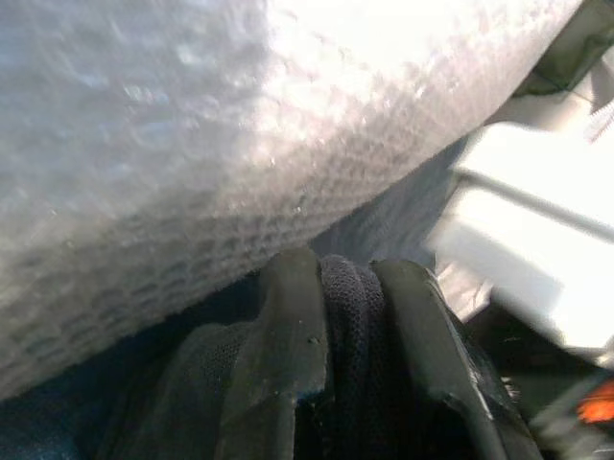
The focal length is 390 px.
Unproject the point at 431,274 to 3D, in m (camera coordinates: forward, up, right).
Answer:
(0.086, -0.010, 0.026)

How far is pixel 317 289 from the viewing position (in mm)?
74

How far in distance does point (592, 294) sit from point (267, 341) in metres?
0.06

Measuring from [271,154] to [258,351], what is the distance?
4.9 cm

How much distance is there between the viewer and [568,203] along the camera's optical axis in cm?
7.0

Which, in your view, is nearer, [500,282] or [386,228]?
[500,282]

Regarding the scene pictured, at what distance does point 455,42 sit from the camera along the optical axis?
117mm

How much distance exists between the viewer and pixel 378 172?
155mm

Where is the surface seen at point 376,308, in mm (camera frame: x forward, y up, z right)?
(77, -16, 13)

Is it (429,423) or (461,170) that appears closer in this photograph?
(429,423)

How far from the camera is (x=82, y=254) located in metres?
0.08

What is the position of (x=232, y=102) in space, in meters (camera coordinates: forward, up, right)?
(0.075, 0.024, -0.015)

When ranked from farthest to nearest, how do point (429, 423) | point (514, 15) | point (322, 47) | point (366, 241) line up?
point (366, 241), point (514, 15), point (322, 47), point (429, 423)

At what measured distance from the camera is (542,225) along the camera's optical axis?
0.07m

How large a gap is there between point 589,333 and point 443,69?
9.0 cm

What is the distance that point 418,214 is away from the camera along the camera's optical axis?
0.31 metres

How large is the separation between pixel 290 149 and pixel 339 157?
1.05 inches

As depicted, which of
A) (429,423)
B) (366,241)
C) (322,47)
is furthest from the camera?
(366,241)

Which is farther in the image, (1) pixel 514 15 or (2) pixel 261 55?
(1) pixel 514 15

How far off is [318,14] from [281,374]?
0.06 meters

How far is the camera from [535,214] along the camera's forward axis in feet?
0.24

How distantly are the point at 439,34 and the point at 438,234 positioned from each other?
6.0 centimetres

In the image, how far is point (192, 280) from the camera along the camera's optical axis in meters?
0.12
